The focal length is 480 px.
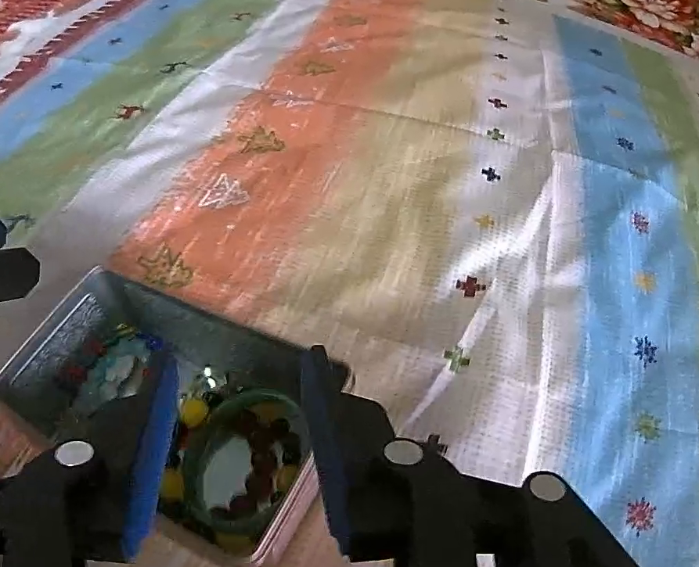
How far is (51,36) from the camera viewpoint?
0.519 metres

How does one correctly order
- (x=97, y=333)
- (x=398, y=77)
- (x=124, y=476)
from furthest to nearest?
(x=398, y=77) → (x=97, y=333) → (x=124, y=476)

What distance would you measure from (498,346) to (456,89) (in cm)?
28.3

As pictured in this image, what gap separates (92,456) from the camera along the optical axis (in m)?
0.070

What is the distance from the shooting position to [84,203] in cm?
32.1

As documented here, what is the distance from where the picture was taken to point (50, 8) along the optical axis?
0.583 metres

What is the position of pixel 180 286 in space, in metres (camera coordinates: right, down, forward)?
(-0.106, 0.003, 0.290)

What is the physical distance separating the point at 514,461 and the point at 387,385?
82 mm

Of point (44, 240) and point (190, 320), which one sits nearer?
point (190, 320)

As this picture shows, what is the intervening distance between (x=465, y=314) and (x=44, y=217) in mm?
310

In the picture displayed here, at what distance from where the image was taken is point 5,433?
0.210 m

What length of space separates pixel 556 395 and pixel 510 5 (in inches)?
23.73

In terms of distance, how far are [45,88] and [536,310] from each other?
533 mm

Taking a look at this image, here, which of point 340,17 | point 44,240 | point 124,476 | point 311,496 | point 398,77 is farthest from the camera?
point 340,17

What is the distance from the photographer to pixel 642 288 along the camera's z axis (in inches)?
12.35

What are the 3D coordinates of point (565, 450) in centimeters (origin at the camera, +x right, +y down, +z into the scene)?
(12.4, 9.2, 23.9)

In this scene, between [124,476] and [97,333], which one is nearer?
[124,476]

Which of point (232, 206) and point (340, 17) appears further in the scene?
point (340, 17)

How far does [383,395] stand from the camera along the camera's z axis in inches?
10.01

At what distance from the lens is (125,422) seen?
8.3 cm

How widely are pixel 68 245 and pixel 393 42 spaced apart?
41.3 cm

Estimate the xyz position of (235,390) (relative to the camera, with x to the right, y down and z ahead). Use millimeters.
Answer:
(-57, 55, 237)

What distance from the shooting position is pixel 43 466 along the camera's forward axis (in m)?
0.065
